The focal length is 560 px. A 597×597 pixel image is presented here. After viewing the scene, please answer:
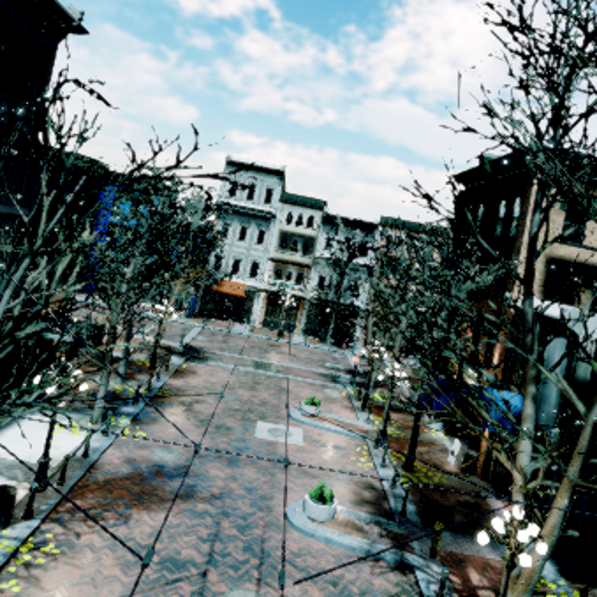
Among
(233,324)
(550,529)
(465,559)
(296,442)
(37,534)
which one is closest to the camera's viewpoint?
(550,529)

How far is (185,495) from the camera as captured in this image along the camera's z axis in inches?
728

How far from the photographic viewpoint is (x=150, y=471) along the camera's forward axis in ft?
64.7

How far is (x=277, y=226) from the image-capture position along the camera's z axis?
50.3 meters

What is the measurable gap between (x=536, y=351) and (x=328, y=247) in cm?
3621

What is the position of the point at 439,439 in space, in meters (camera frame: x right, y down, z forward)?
(7.01, 6.69, 28.29)

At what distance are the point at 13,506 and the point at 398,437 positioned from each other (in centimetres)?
1723

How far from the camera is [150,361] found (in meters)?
31.1

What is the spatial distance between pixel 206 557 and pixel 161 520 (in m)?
2.05

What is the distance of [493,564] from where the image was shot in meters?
17.4

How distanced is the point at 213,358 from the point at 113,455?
652 inches

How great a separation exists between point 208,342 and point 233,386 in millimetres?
10490

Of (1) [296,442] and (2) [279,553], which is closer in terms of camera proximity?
(2) [279,553]

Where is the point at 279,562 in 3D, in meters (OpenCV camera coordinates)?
(-0.42, 6.75, 15.82)

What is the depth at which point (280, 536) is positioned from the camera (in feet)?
56.2

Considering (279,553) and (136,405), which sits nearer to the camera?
(279,553)

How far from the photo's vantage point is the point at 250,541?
1659 cm

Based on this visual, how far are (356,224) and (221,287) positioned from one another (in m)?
13.2

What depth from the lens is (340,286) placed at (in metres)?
47.3

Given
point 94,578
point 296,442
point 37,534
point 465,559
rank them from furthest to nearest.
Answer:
1. point 296,442
2. point 465,559
3. point 37,534
4. point 94,578

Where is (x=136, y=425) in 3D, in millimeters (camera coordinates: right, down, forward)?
(-6241, 4775, 23449)

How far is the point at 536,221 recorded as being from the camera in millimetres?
12844

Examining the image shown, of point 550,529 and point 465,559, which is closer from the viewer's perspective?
point 550,529
